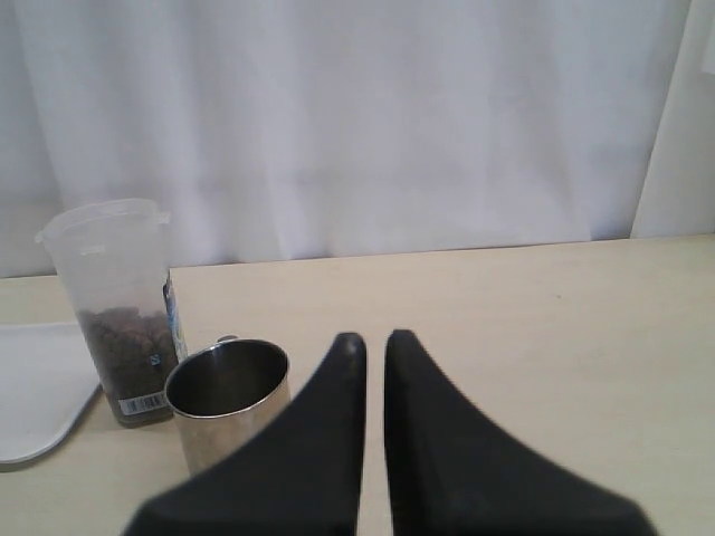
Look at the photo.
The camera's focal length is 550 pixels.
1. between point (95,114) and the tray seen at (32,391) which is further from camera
point (95,114)
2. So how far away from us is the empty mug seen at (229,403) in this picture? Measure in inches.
16.7 inches
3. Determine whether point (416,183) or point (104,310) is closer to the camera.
point (104,310)
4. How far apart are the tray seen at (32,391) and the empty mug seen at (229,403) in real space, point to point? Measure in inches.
8.6 inches
